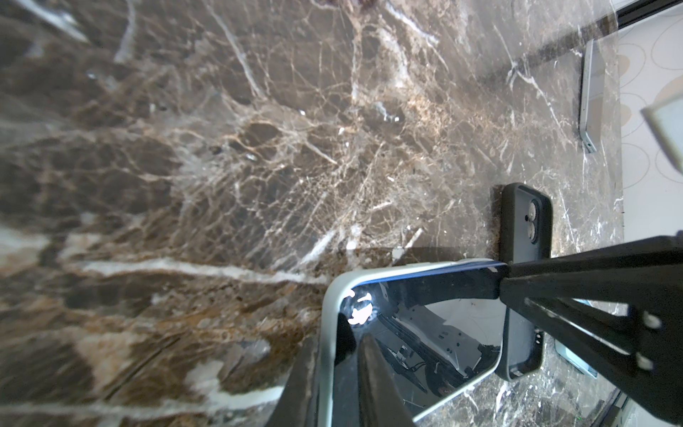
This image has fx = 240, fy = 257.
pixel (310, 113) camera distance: 10.6 cm
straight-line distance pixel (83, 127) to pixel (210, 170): 3.3 cm
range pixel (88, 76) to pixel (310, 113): 7.0 cm
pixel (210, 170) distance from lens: 8.4 cm
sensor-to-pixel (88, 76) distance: 6.7 cm
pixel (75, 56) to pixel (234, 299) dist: 8.1 cm
